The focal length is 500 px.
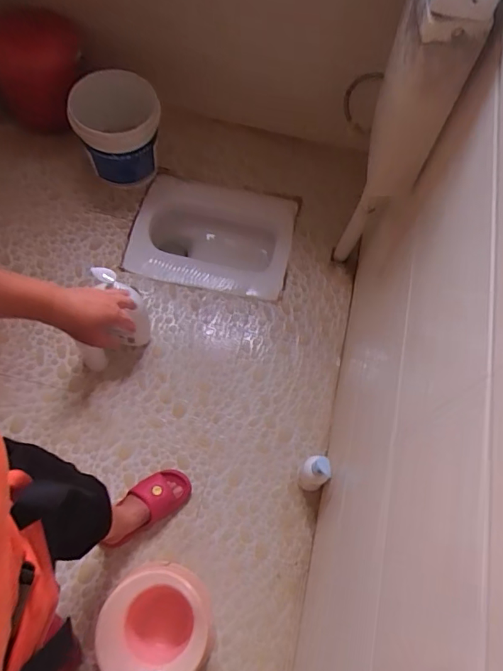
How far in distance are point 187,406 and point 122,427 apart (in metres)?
0.178

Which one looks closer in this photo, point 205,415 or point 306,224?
point 205,415

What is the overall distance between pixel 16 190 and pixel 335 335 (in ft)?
3.631

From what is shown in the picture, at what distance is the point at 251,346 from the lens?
1415mm

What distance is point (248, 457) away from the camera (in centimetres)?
130.5

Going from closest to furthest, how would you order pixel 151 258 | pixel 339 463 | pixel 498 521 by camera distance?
pixel 498 521
pixel 339 463
pixel 151 258

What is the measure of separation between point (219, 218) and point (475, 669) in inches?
54.50

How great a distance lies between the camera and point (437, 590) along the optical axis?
1.236 m

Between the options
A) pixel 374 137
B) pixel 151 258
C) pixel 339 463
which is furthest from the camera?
pixel 151 258

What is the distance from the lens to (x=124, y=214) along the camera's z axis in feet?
5.077

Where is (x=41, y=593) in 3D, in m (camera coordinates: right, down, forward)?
(-0.180, 0.222, 0.428)

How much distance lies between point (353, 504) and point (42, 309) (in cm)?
113.9

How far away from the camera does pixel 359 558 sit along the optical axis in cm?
136.6

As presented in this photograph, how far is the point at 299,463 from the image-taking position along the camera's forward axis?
128.8 cm

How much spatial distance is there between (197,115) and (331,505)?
4.472 feet

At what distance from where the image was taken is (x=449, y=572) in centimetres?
123.2

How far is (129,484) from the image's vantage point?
4.084 feet

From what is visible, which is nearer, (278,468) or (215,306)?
(278,468)

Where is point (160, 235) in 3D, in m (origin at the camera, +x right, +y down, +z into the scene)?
(-0.287, -0.317, 1.574)

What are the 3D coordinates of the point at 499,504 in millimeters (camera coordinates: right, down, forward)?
(610, 415, 1224)

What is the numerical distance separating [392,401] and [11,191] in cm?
134.4

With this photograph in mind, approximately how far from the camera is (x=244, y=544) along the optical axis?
120.6cm

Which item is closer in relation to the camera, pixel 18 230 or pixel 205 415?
pixel 205 415
